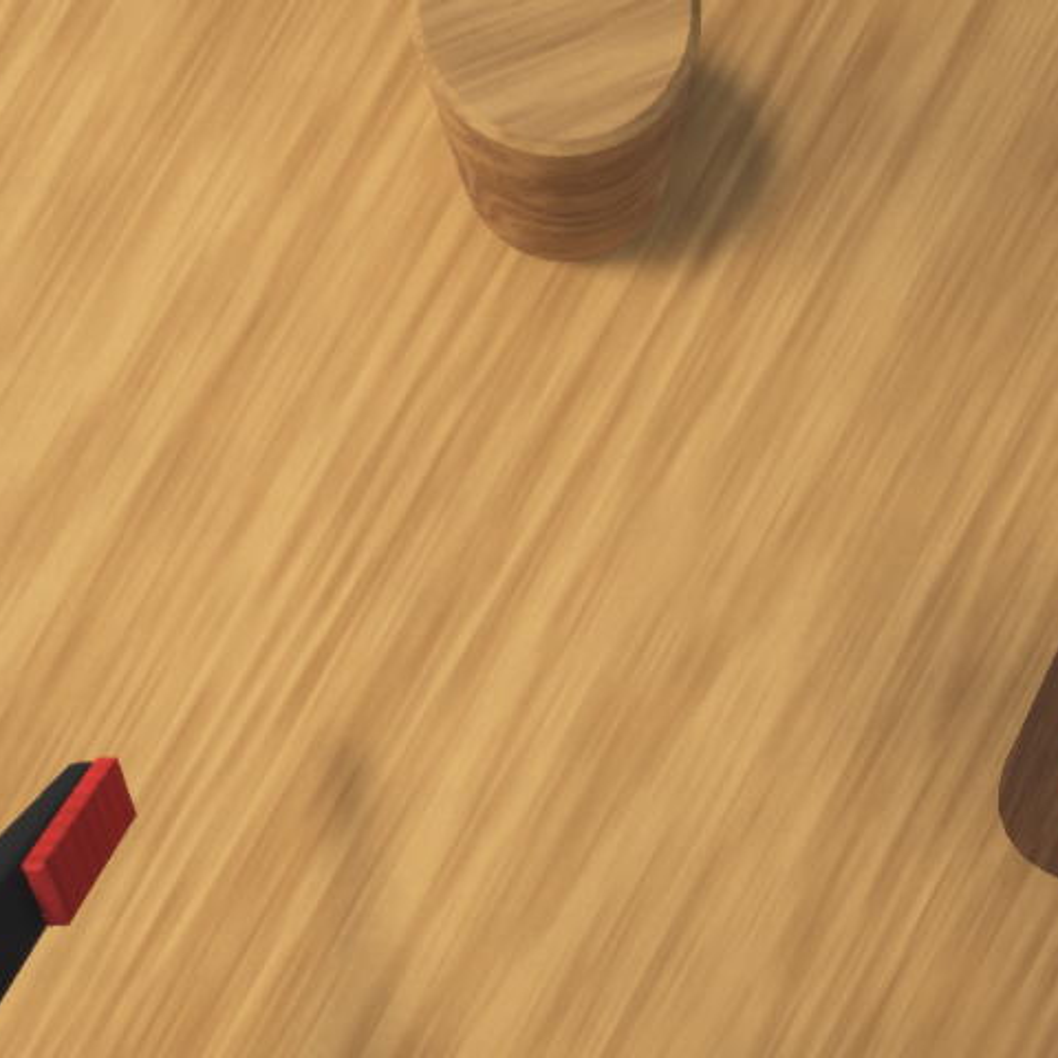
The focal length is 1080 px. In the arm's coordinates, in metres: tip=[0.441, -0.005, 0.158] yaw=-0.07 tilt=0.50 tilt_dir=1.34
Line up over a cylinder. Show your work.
Cylinder: at (560, 111)
Going straight down, the gripper lands at: (591, 691)
Offset right in the picture ~ -0.001 m
Offset up in the picture ~ 0.075 m
Picture right, in the arm's axes = (cos(yaw), sin(yaw)) = (cos(-0.07), sin(-0.07)) = (0.998, -0.070)
Picture up, in the arm's axes = (-sin(yaw), cos(yaw)) = (0.070, 0.998)
Move = offset right * picture right + offset up * picture up = -0.001 * (0.998, -0.070) + 0.075 * (0.070, 0.998) = (0.004, 0.075) m
Target = tip + move = (0.441, -0.005) + (0.004, 0.075) = (0.445, 0.070) m
Length of the move = sqrt(0.004**2 + 0.075**2) = 0.075 m
Lined up already (within 0.02 m)? 0.075 >= 0.02, so no
